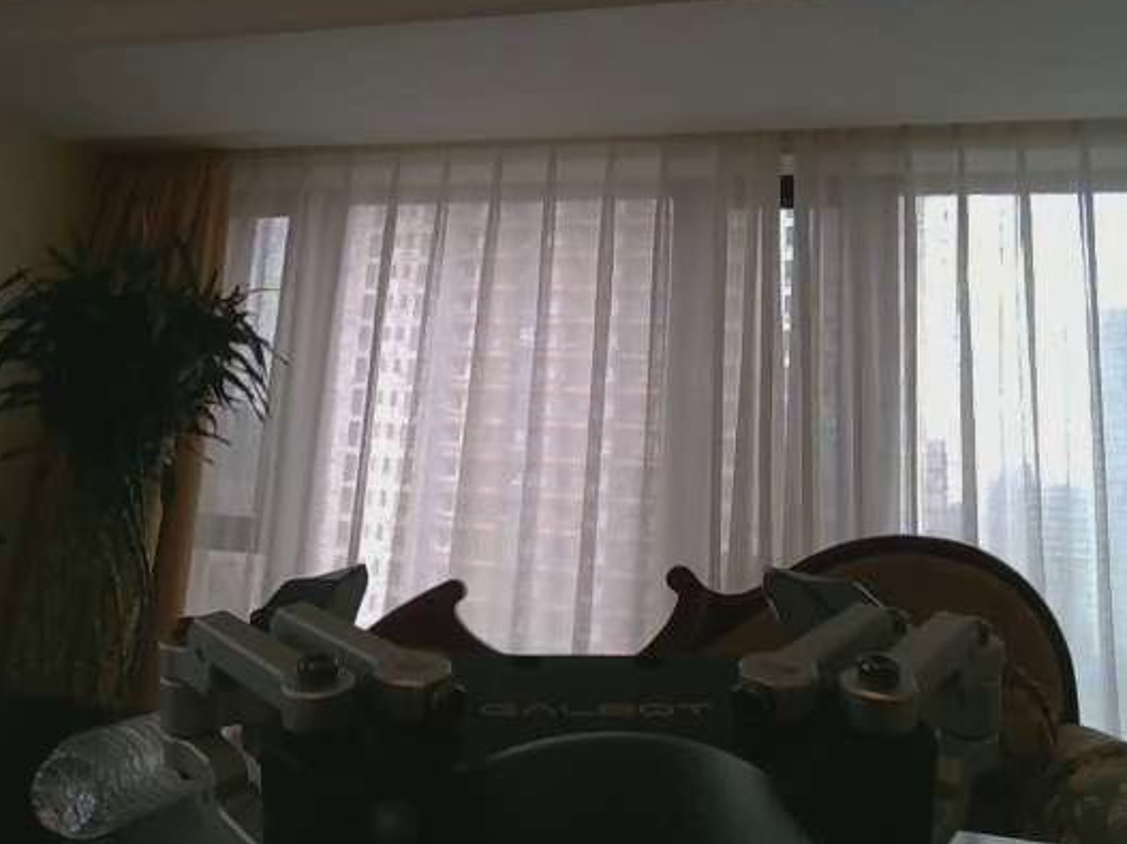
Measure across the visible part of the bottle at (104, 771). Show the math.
Actual span ≈ 6.1 cm
Endpoints: (86, 732), (128, 823)
Span in pixels = sqrt((128 - 86)^2 + (823 - 732)^2) = 100 px
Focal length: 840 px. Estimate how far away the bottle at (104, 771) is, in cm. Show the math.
Distance from the camera = focal length * actual span / span in pixels = 840 * 6.1 / 100 = 51.2 cm
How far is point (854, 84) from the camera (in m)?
2.24
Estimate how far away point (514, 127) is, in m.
2.68
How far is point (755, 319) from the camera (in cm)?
261.1
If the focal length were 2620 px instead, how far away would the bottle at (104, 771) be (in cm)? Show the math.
Distance from the camera = focal length * actual span / span in pixels = 2620 * 6.1 / 100 = 159.8 cm
